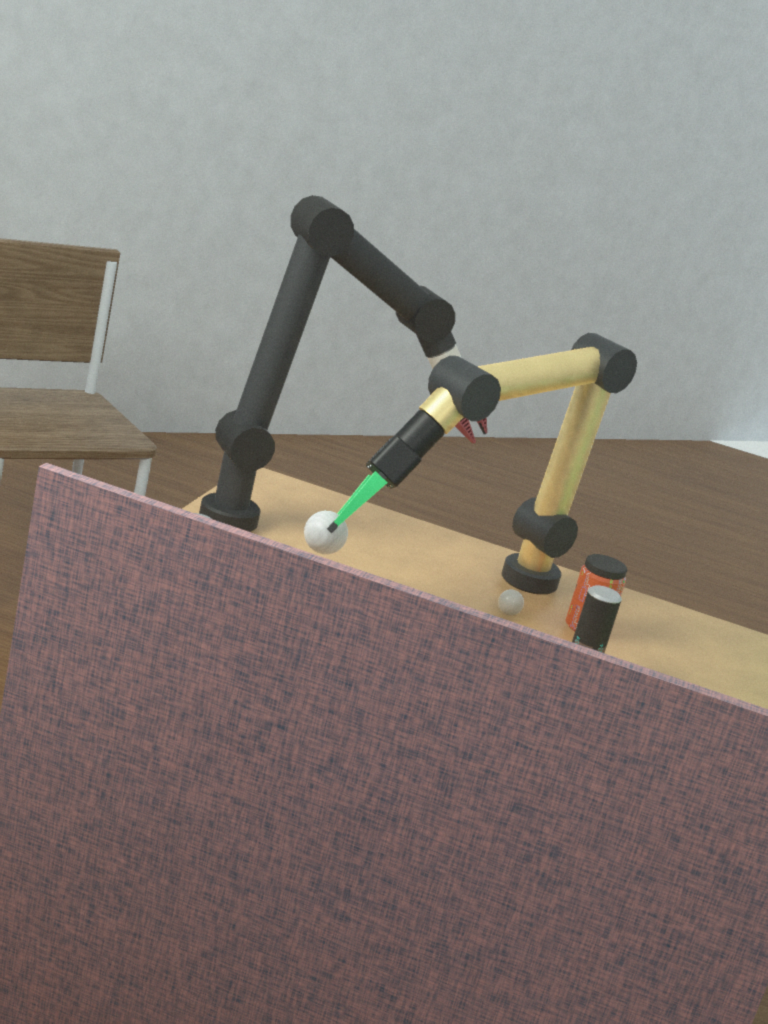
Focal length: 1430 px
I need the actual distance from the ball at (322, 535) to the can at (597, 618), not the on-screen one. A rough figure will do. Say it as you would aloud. Forty-four centimetres
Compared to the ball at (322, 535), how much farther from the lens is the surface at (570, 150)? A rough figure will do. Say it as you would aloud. Three hundred thirty-six centimetres
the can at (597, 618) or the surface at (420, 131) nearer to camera The can at (597, 618)
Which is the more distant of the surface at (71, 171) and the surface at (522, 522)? The surface at (71, 171)
